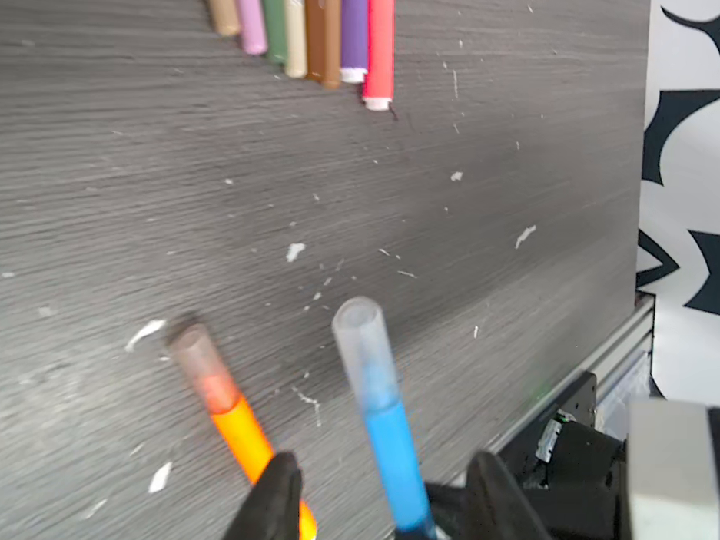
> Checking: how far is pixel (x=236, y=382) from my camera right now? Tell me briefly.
0.251 m.
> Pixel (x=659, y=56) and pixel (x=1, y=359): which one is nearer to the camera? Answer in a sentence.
Pixel (x=1, y=359) is in front.
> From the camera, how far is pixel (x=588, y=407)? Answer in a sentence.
I'd estimate 0.556 m.
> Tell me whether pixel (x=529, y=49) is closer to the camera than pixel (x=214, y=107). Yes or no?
No.
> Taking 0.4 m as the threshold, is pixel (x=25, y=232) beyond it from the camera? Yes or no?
No.
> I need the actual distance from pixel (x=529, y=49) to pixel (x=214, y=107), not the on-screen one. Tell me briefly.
~0.272 m
